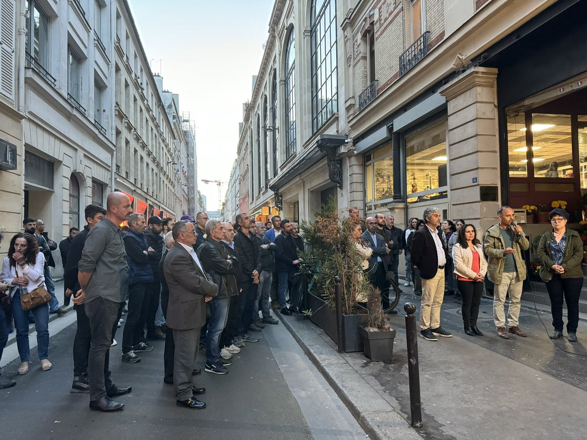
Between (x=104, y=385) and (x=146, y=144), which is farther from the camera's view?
(x=146, y=144)

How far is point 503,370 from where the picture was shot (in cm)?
437

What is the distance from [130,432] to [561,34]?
933cm

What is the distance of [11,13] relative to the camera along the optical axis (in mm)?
9953

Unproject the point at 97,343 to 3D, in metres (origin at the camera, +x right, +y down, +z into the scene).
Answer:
(-1.93, 1.22, 3.70)

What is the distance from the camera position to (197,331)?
12.8ft

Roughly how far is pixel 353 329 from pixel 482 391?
1.76 metres

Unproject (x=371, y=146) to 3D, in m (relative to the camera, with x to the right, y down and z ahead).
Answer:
(2.98, -2.83, 14.45)

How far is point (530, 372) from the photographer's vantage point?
4.27 metres

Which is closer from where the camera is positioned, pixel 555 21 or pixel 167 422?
pixel 167 422

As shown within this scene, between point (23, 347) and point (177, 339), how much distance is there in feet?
8.11

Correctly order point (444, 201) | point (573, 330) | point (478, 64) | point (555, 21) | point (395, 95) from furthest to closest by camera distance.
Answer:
1. point (395, 95)
2. point (444, 201)
3. point (478, 64)
4. point (555, 21)
5. point (573, 330)

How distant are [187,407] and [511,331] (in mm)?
4839

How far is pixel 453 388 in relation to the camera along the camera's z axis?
12.8ft

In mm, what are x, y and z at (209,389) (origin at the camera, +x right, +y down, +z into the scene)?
(-940, 1905, 4211)

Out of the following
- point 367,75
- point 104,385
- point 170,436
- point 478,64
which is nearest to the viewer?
point 170,436

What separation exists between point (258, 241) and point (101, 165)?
1493cm

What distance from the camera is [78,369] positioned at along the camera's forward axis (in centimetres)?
421

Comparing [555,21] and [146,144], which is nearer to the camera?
[555,21]

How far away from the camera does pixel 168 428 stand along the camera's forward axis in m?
3.34

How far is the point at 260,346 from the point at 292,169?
16.8 m

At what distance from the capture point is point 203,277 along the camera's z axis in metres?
3.96

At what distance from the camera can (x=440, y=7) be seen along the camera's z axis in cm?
1005
